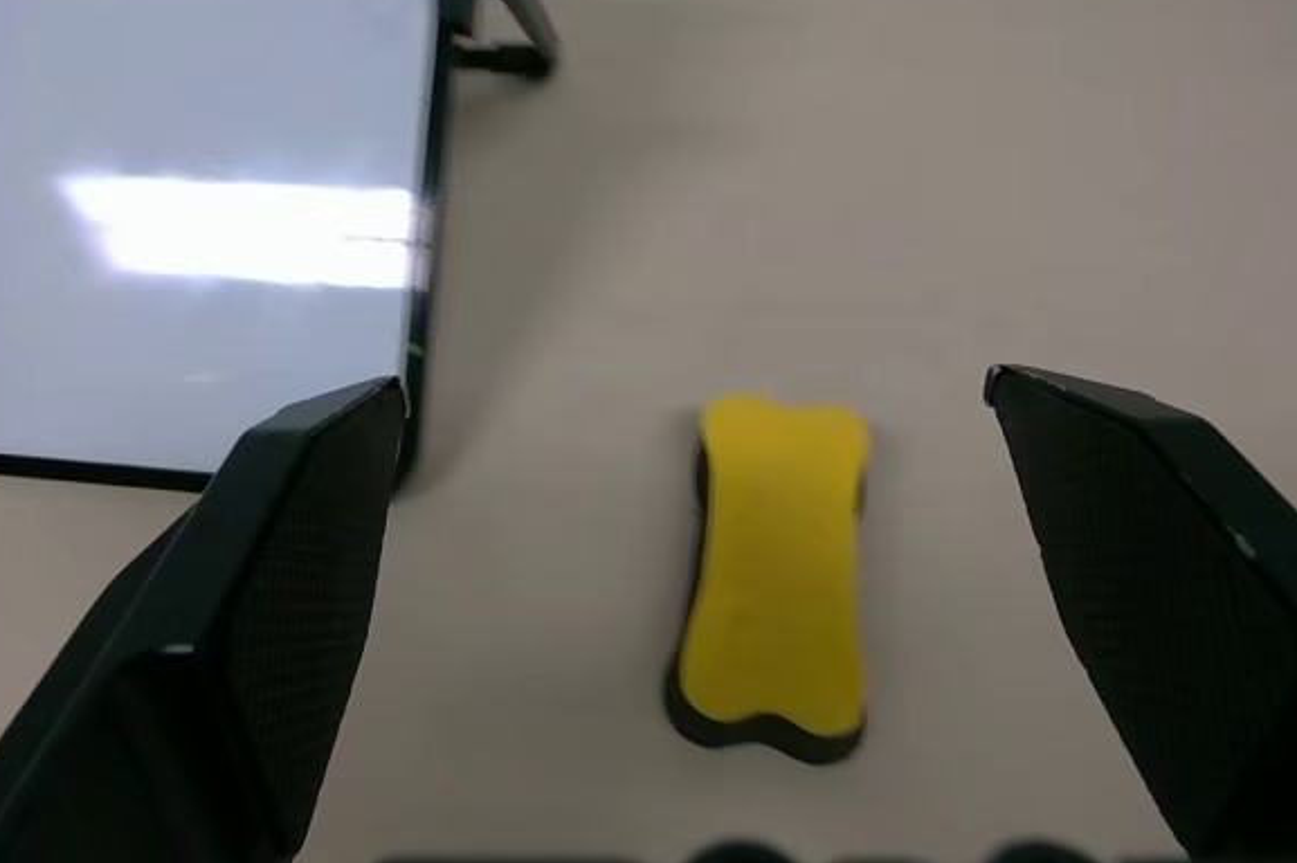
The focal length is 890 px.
Q: What's the biggest dimension of the eraser? Report lengths in meters.
A: 0.072 meters
Q: I need the width of the eraser. Report lengths in meters.
A: 0.033 meters
Q: What's the depth to the eraser? Report lengths in meters.
A: 0.180 meters
